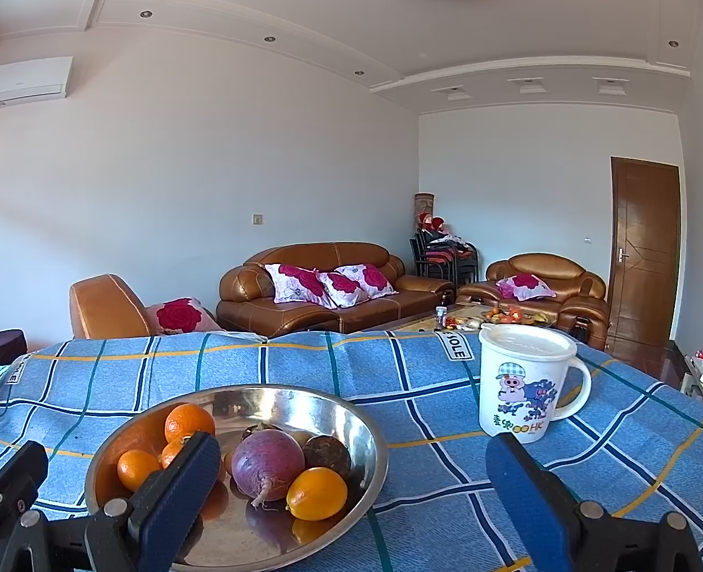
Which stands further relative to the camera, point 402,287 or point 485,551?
point 402,287

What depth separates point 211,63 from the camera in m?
2.386

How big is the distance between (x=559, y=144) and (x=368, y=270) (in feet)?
9.409

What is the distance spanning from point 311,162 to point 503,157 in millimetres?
2390

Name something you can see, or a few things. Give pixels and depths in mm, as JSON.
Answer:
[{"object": "purple bulb", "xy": [267, 464], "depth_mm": 200}, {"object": "steel bowl", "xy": [359, 429], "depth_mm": 263}, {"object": "lidded cartoon mug", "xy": [528, 382], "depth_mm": 263}]

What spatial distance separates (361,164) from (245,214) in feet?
5.280

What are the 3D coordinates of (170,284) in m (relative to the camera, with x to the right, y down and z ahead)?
(-1.370, -0.049, 2.372)

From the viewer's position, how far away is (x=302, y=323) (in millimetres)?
2154

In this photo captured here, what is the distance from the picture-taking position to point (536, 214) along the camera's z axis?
365.8 centimetres

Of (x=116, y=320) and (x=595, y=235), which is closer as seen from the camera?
(x=116, y=320)

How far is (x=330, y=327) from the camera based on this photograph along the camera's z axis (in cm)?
228.2

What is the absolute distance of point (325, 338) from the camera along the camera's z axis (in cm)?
42.8

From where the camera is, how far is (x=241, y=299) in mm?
2494

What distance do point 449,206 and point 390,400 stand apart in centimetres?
440.5

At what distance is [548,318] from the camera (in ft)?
7.073

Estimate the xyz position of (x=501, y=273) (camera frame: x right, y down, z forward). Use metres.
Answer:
(1.660, -0.173, 3.603)

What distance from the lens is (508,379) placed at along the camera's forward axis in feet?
0.900

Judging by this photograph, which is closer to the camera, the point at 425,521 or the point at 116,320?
the point at 425,521
